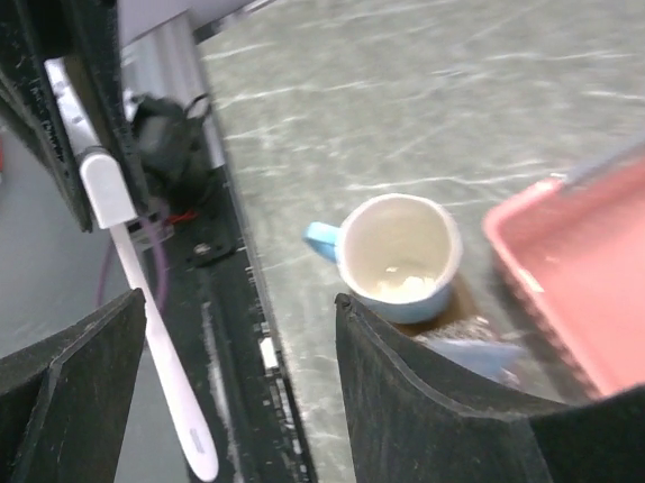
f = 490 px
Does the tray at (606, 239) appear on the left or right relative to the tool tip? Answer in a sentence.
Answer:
Relative to the gripper, the tray at (606, 239) is on the right.
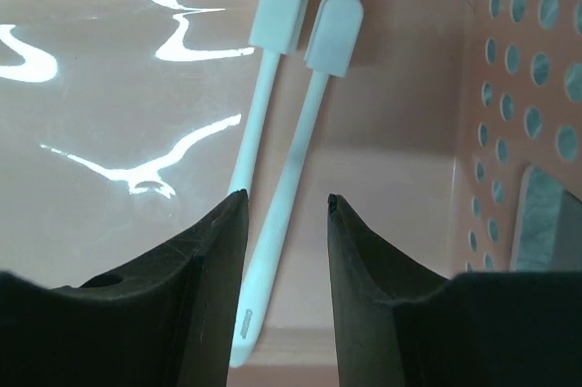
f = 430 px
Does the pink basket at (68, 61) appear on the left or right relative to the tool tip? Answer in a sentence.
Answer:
Relative to the gripper, the pink basket at (68, 61) is on the left.
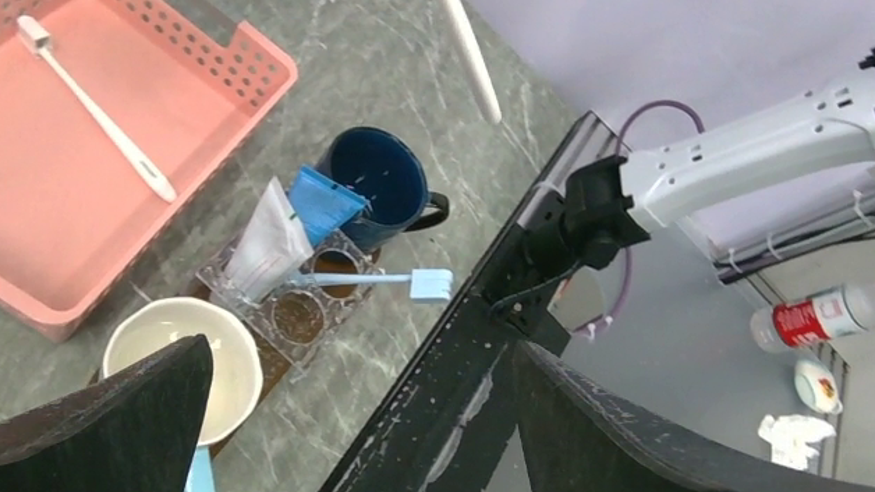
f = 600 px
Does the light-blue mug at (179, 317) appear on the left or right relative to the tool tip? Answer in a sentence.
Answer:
Relative to the gripper, the light-blue mug at (179, 317) is on the left.
